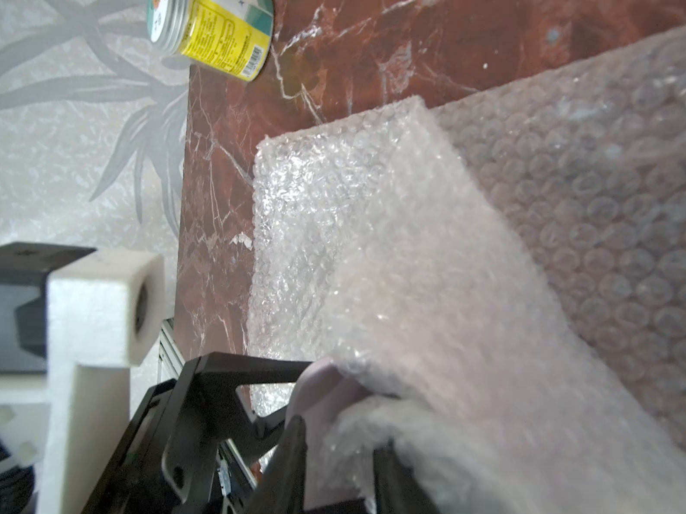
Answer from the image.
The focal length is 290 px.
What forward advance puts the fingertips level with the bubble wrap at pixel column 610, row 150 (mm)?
About 58 millimeters, forward only.
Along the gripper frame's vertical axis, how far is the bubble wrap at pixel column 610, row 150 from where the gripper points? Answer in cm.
Shift 7.3 centimeters up.
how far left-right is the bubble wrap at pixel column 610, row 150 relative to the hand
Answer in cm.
About 10.6 centimeters right.
